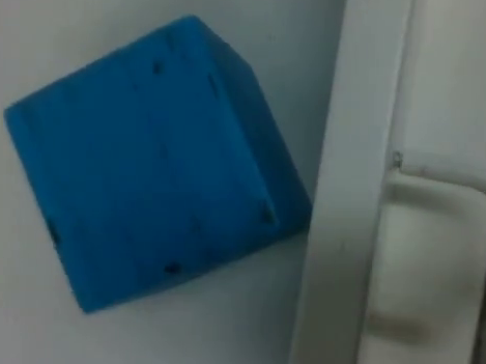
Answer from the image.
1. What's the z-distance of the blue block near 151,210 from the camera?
14.5 cm
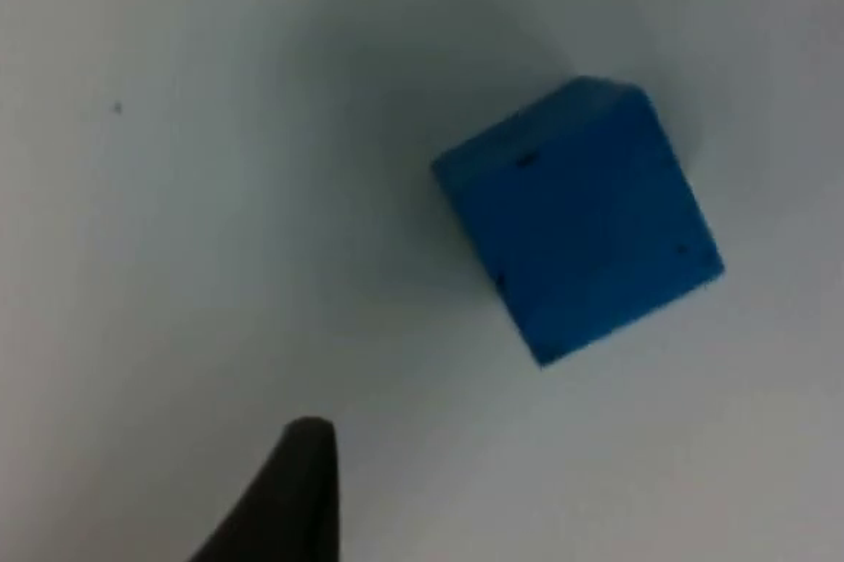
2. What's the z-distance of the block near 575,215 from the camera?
20.1 cm
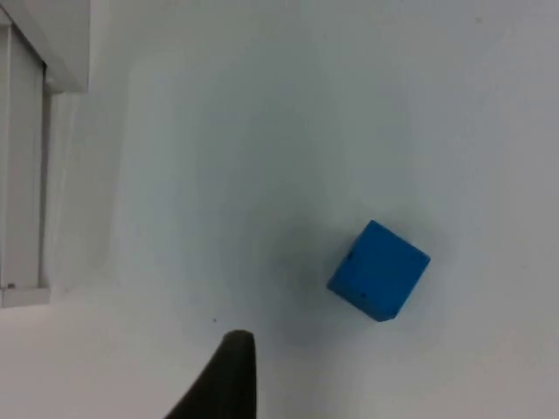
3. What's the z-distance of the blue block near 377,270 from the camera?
35.5 cm
